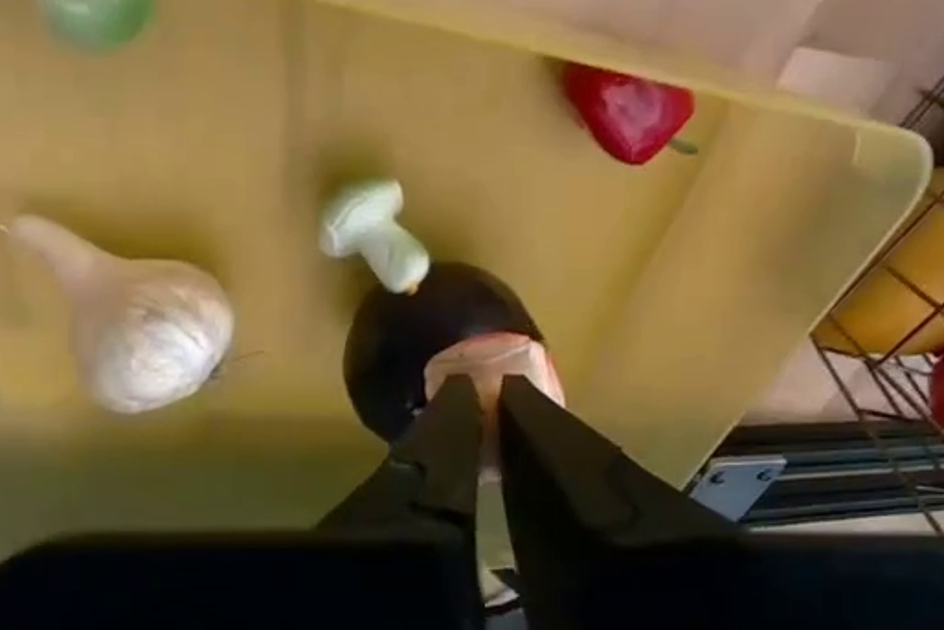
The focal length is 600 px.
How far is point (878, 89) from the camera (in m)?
0.214
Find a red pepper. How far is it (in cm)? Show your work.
Location: (629, 109)
Opposite edges: (573, 106), (678, 131)
Apparent span = √((678 − 573)² + (131 − 106)²) = 108 px
Real span ≈ 3.2 cm
Depth = focal length × real span / apparent span = 600 × 3.2 / 108 = 17.8 cm
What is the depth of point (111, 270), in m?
0.178
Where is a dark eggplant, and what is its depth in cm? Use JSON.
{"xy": [404, 340], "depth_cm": 19.8}
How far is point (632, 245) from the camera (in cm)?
23.4
